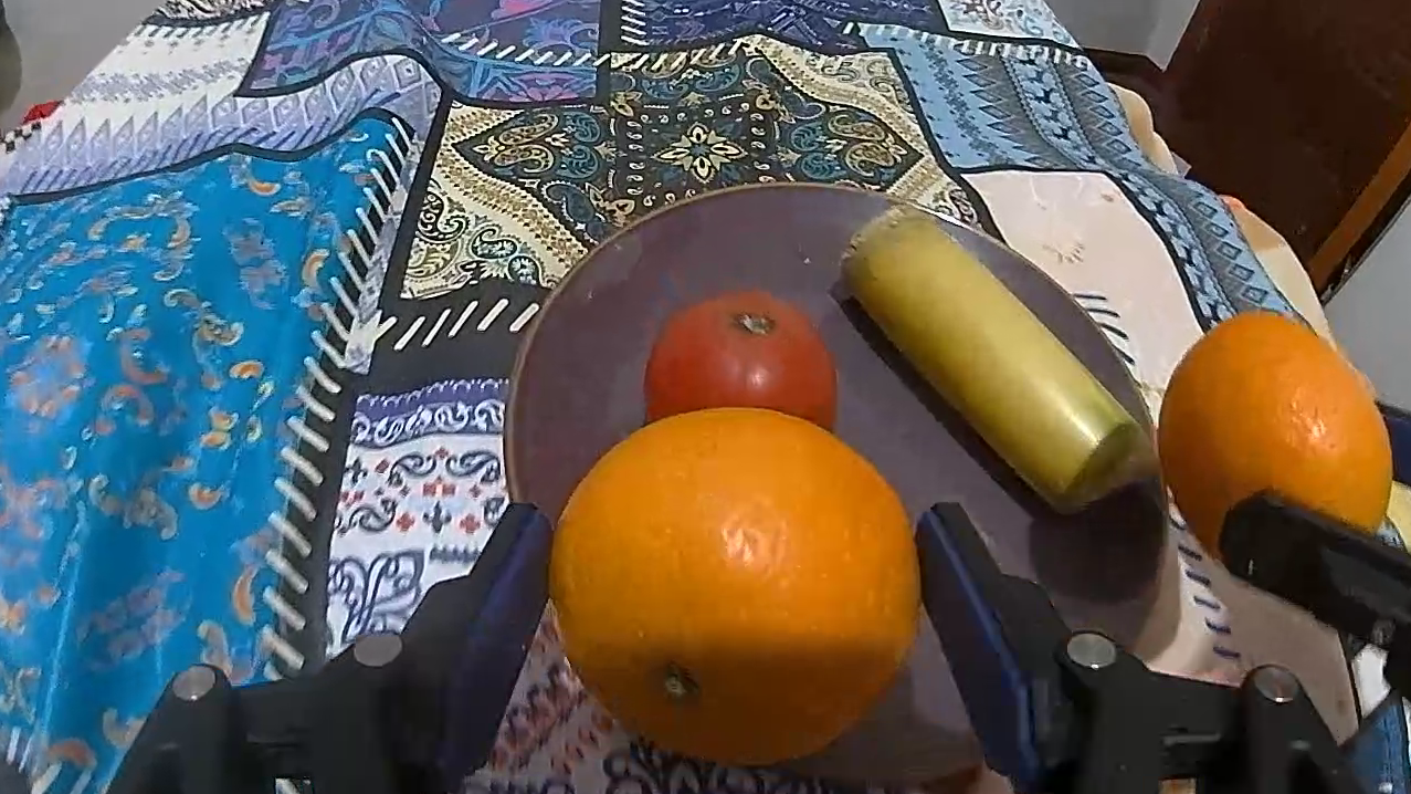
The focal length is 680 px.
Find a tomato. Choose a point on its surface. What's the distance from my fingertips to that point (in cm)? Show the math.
Where the fingertips would meet: pixel (736, 517), depth ≈ 13.1 cm
Tomato: pixel (745, 347), depth ≈ 15.7 cm
Forward = object depth - fingertip depth = 15.7 - 13.1 = 2.6 cm
Right of the fingertips ≈ 0.2 cm
Down from the fingertips ≈ -3.3 cm
Straight-line distance = √(forward² + right² + down²) = √(2.6² + 0.2² + (-3.3)²) = 4.2 cm
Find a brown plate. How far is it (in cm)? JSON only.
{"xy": [750, 237], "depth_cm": 23.0}
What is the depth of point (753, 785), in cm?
13.6
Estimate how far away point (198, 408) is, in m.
0.163
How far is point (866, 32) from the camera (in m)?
0.371
